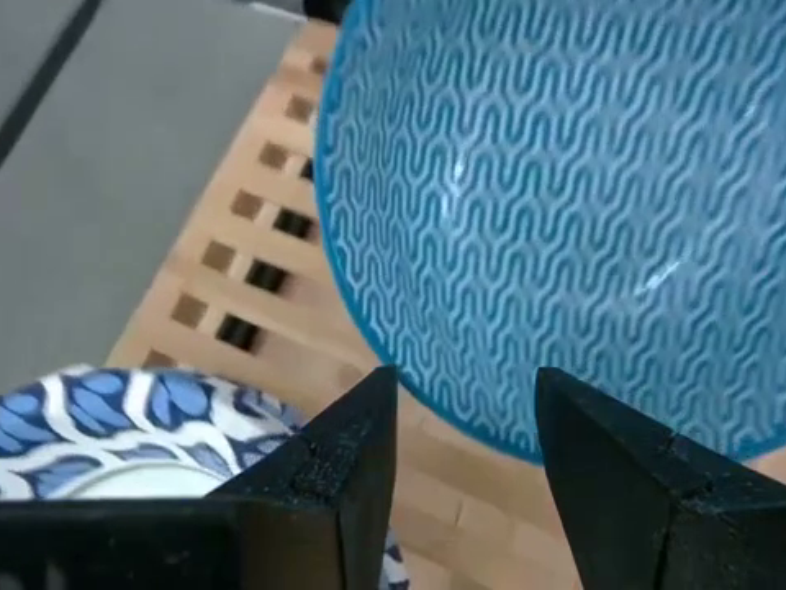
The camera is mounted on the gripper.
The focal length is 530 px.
Input: What move in the plane at right angles to the fingers makes the tool tip face the blue bowl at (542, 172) head-on?
A. 1.0in to the right and 1.5in up
B. 1.0in to the left and 1.5in up
C. 1.0in to the left and 1.5in down
D. 1.0in to the right and 1.5in down
Output: A
Input: how far in front of the tool tip is the blue bowl, along the approach
A. 2.1in
B. 1.3in
C. 3.5in
D. 5.8in
Output: A
